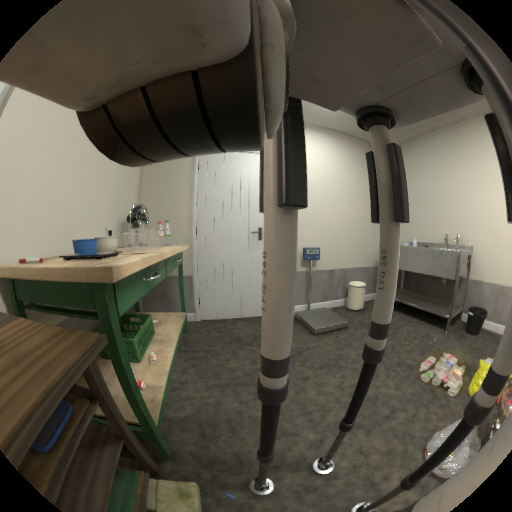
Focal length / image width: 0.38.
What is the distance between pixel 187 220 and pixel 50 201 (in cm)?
149.4

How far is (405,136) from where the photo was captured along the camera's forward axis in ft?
6.338

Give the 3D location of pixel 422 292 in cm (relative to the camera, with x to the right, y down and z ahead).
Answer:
(247.5, 54.3, 209.2)

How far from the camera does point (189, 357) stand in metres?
1.376

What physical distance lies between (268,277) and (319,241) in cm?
228.7

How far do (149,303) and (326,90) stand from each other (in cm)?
237.9

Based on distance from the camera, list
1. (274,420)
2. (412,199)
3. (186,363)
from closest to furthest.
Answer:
(274,420), (186,363), (412,199)

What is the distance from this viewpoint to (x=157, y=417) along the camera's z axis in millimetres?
526

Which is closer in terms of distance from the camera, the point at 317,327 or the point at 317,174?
the point at 317,327

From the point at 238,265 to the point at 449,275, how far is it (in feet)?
7.850

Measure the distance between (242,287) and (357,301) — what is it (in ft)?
4.986

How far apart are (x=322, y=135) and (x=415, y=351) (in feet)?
9.331

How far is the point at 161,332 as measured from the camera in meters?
1.300

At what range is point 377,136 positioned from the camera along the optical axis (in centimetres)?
30.9

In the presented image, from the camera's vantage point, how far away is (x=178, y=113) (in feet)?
0.184

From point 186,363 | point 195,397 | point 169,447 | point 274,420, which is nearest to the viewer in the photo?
point 274,420

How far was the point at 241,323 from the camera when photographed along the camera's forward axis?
2105 millimetres

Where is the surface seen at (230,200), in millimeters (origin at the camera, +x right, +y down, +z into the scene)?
(-286, -623, 2099)

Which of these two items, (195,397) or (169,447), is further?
(195,397)

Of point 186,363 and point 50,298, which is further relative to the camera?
point 186,363

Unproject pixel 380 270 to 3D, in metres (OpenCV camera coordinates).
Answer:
(0.263, 0.031, 0.351)

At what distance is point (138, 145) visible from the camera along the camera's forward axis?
7.0 cm

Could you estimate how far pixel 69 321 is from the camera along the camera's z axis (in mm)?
686
